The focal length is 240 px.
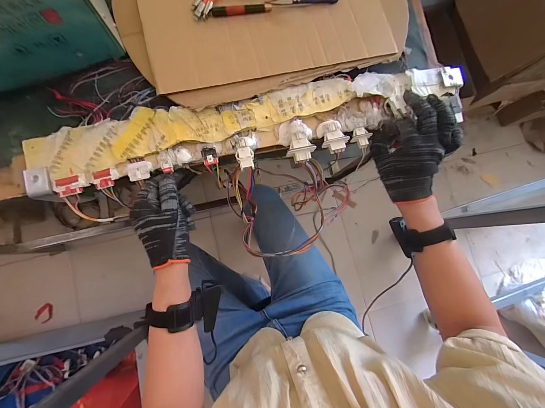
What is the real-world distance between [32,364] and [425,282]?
126.9 centimetres

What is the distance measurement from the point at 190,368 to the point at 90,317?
1007mm

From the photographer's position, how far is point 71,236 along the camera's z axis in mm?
839

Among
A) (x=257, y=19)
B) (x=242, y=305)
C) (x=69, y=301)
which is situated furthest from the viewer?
(x=69, y=301)

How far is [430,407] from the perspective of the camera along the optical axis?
218 millimetres

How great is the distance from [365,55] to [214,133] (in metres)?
0.277

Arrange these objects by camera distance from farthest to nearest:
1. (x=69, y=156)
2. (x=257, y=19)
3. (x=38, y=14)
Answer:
(x=257, y=19) → (x=69, y=156) → (x=38, y=14)

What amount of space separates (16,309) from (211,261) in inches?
39.82

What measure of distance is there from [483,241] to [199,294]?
143.4 cm

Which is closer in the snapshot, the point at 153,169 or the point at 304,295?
the point at 153,169

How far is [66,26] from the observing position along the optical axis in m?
0.309

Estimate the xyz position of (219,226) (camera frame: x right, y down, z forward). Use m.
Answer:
(-0.239, 0.102, 1.114)

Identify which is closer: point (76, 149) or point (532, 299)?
point (76, 149)

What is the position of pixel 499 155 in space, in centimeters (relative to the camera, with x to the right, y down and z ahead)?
(114.1, -24.1, 122.9)

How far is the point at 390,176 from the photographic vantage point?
0.376m

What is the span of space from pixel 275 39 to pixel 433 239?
403mm

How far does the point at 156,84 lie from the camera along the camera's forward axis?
1.169ft

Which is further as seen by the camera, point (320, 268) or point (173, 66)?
point (320, 268)

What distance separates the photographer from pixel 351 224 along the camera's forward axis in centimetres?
117.2

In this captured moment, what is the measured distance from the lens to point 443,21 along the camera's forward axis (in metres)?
1.010

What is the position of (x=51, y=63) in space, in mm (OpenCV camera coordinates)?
(-313, -199, 347)

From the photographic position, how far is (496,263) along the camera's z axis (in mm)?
1194

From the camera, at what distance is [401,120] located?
0.362 meters
